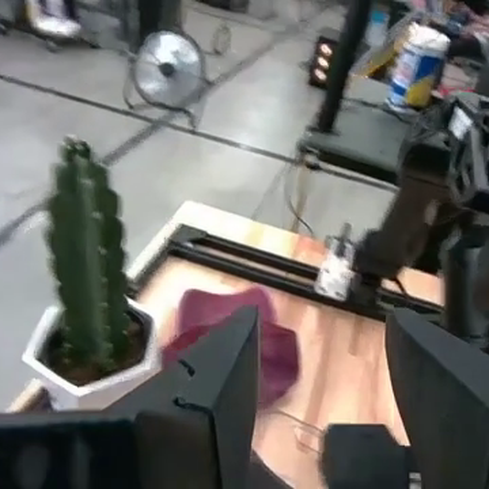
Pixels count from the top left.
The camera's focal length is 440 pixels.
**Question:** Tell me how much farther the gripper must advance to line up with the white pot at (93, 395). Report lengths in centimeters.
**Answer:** 28.2 cm

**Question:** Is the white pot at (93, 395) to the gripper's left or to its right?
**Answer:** left

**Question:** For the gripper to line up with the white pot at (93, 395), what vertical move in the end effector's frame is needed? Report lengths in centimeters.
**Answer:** down: 24.7 cm

